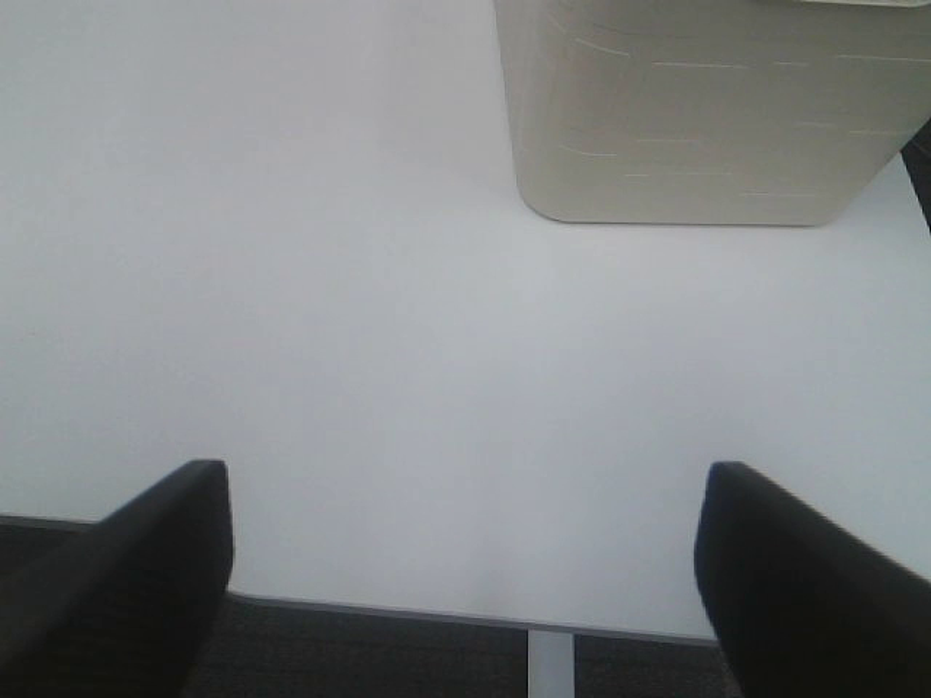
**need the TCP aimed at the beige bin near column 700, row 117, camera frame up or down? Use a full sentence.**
Pointing the TCP at the beige bin near column 700, row 117 means moving it in the image up.

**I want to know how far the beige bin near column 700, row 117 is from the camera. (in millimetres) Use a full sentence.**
As far as I can tell, the beige bin near column 700, row 117 is 373 mm from the camera.

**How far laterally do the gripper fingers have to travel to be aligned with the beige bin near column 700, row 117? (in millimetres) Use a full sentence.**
Lining my fingers up with the beige bin near column 700, row 117 takes a sideways move of 125 mm right.

